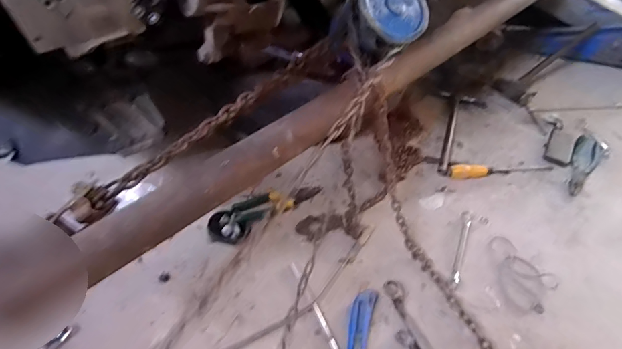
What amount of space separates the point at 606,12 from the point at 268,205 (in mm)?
1135

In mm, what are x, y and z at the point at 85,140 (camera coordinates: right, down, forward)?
(-338, -53, 601)

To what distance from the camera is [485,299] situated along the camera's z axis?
2.363 feet

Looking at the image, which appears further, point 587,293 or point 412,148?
point 412,148

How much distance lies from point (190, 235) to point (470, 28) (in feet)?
2.323

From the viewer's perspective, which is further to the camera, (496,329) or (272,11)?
(496,329)

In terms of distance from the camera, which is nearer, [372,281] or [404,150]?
[372,281]

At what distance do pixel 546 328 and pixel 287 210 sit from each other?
1.776ft

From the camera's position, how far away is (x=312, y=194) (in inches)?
34.58

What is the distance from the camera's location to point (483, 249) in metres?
0.792

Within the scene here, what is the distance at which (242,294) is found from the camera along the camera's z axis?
743mm

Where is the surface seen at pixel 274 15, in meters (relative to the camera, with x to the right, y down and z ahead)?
(-0.046, -0.202, 0.482)

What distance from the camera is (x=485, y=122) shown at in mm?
1029

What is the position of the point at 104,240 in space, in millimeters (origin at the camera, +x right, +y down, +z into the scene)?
(-234, 74, 457)

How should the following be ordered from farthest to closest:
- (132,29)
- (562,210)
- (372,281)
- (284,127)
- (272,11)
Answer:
(562,210), (372,281), (132,29), (284,127), (272,11)

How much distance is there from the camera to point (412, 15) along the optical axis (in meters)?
0.660

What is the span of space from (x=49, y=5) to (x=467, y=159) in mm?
880

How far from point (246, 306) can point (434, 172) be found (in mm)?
519

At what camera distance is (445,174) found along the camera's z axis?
0.909m

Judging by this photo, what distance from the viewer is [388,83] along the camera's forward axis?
2.155 ft

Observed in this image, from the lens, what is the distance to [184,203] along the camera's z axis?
49.5 cm

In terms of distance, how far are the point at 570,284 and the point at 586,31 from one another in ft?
2.582

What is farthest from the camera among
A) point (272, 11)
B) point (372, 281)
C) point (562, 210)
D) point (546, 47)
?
point (546, 47)
